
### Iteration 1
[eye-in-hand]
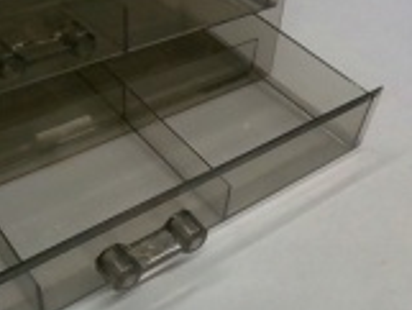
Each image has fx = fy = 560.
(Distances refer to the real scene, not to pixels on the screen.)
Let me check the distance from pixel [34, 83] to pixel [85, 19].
~3.0cm.

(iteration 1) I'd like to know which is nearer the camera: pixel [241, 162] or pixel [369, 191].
Pixel [241, 162].


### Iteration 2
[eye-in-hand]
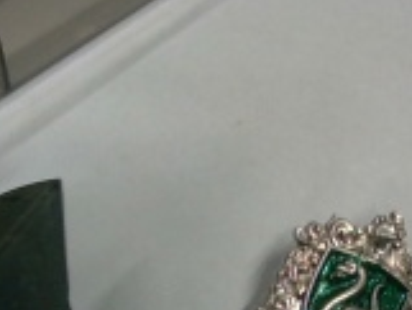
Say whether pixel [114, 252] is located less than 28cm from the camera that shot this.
Yes.

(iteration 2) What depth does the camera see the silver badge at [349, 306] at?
~11.1cm.


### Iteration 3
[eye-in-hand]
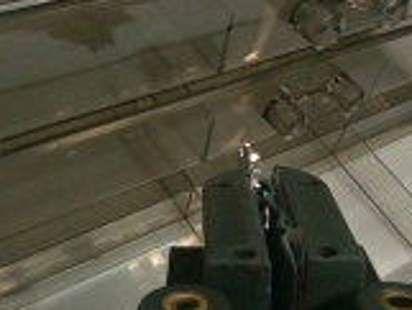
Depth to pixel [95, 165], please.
~14.5cm.


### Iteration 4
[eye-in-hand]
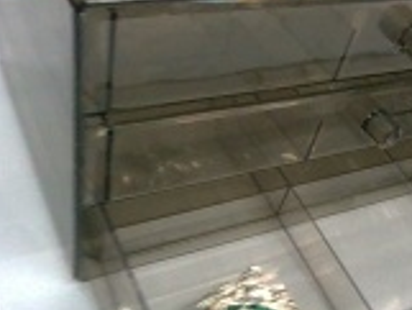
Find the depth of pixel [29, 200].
~21.2cm.

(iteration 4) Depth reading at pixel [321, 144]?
~19.4cm.

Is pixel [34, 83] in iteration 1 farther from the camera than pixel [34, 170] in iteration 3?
Yes.

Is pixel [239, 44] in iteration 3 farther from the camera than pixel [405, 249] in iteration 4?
No.

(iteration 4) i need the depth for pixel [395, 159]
~23.0cm.

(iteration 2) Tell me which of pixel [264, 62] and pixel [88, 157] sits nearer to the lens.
Pixel [88, 157].

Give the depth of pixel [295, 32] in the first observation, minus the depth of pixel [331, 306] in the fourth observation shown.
11.4cm.

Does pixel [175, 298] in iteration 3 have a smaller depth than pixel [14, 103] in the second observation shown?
Yes.

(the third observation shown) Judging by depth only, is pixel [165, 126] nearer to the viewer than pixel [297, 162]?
Yes.

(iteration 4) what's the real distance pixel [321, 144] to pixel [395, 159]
~5.3cm.

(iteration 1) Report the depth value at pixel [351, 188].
~22.3cm.

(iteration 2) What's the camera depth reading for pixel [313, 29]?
~17.4cm.

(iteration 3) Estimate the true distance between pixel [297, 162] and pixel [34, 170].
~11.9cm.

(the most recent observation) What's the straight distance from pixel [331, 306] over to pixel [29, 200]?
~12.0cm.

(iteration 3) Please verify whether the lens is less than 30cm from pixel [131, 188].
Yes.

